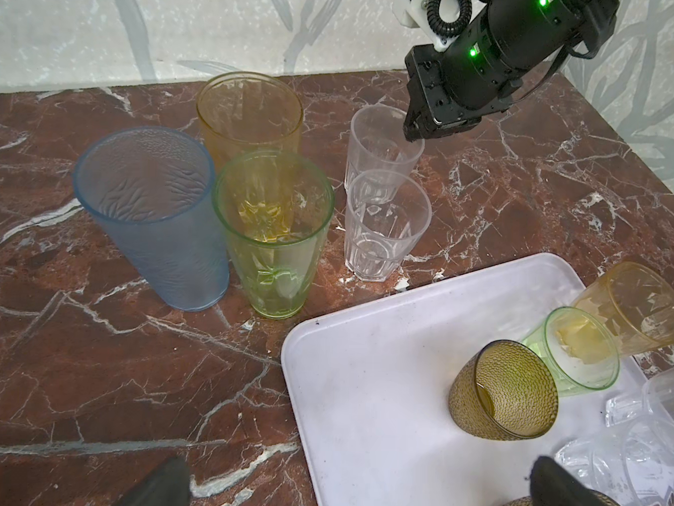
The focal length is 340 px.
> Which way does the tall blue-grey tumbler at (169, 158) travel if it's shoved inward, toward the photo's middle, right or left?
right
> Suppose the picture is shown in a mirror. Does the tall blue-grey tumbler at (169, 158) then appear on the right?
yes
